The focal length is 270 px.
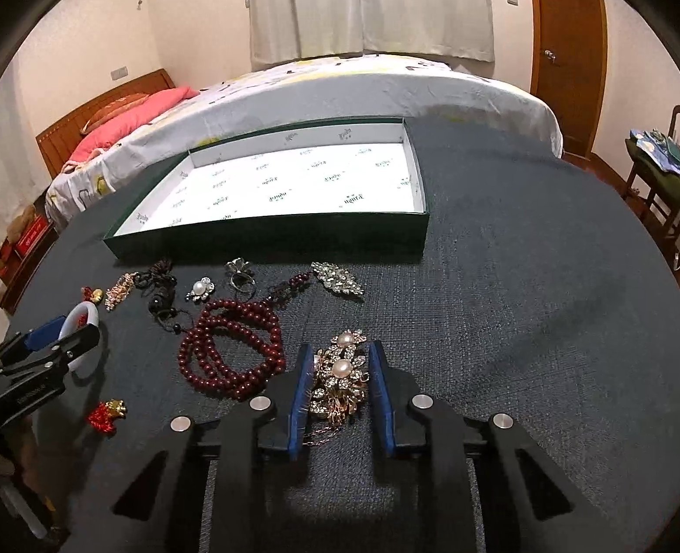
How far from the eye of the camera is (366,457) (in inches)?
4.08

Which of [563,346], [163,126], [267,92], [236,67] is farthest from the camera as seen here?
[236,67]

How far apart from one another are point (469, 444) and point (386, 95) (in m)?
0.573

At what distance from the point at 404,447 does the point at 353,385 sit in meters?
0.062

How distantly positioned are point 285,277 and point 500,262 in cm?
15.5

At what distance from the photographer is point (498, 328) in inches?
5.37

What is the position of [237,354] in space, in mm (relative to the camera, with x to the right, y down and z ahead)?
(-62, 47, 148)

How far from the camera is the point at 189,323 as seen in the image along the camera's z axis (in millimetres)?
167

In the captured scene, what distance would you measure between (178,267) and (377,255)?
17.2 centimetres

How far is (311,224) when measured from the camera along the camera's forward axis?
172mm

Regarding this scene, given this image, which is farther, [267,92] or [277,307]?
[267,92]

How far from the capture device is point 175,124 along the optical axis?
53.4 cm

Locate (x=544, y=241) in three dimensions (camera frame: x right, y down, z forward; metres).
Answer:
(0.173, -0.031, 0.176)

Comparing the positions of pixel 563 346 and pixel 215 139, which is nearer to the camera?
pixel 563 346

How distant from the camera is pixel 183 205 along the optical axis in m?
0.284

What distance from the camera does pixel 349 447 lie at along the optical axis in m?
0.107

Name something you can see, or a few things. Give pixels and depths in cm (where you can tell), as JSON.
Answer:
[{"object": "shallow green box", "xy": [268, 243], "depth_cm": 19.1}, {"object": "small pearl flower pin", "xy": [200, 290], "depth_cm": 17.9}, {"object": "ring", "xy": [240, 277]}, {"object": "gold pearl-and-rhinestone brooch", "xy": [341, 368], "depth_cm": 12.4}, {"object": "rhinestone leaf brooch", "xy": [338, 277], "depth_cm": 16.9}]

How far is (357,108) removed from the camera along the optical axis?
47.3 centimetres
